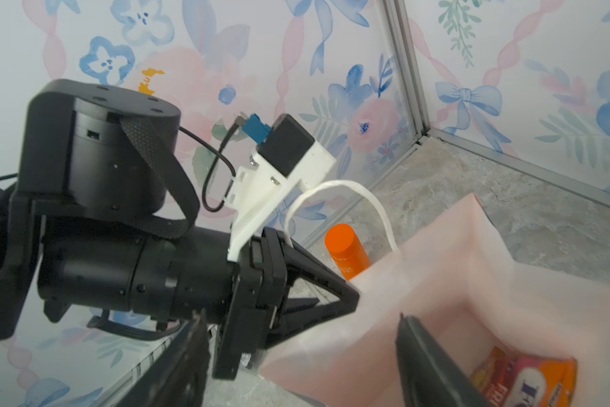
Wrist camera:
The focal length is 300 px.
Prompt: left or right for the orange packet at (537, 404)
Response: Right.

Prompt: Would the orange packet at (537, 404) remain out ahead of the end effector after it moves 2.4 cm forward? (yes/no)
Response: Yes

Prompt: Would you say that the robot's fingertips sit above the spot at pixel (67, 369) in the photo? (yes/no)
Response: Yes.

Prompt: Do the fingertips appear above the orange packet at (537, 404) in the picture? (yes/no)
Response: Yes.

